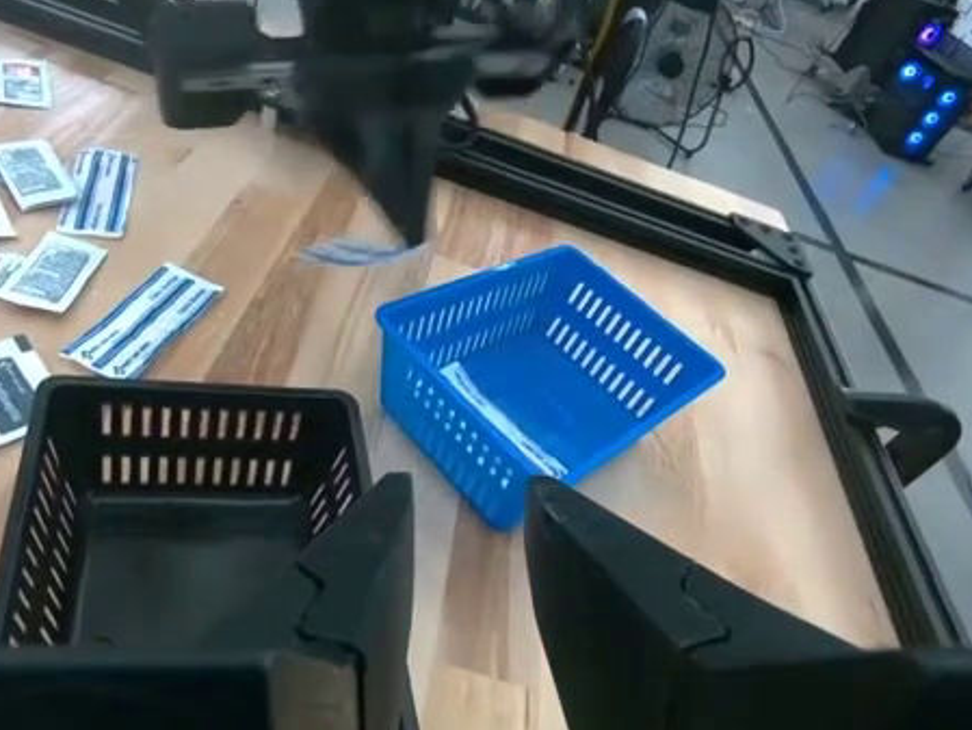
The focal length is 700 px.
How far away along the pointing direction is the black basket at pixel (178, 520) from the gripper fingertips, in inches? Approx. 5.7 in.
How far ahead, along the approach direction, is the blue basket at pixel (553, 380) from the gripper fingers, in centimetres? 27.8 cm from the fingertips.
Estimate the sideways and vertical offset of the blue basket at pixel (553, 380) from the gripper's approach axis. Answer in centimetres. Aligning the claw with the blue basket at pixel (553, 380) in the end effector's frame takes 7.3 cm to the right and 8.4 cm down.
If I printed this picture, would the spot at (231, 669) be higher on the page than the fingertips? No.
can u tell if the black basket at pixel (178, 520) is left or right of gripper The black basket at pixel (178, 520)? left.
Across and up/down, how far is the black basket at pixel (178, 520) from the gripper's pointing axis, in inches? The gripper should go 3.9 in to the left and 3.7 in down.
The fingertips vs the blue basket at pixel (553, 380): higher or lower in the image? The fingertips are lower in the image.
